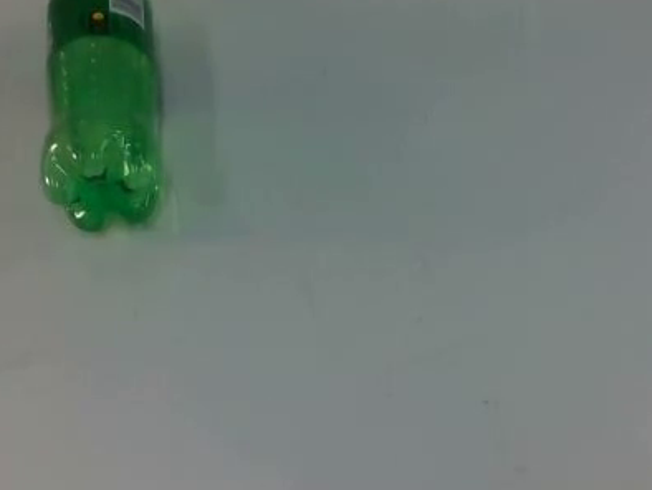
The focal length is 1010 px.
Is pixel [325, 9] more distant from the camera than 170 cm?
no

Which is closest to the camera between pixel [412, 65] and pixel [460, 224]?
pixel [460, 224]

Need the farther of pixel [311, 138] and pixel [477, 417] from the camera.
pixel [311, 138]

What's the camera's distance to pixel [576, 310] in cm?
50 cm

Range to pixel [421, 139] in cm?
59 cm

